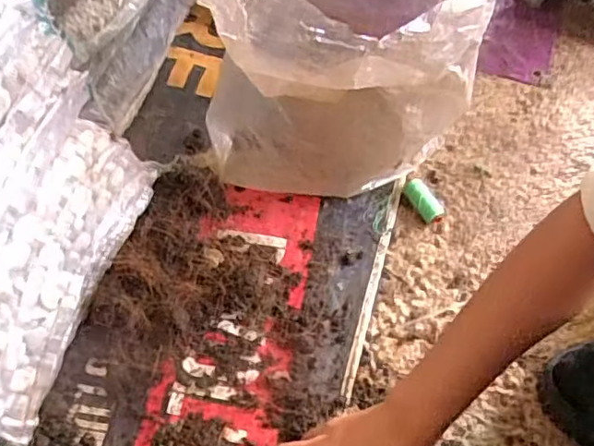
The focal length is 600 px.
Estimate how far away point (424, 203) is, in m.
0.684
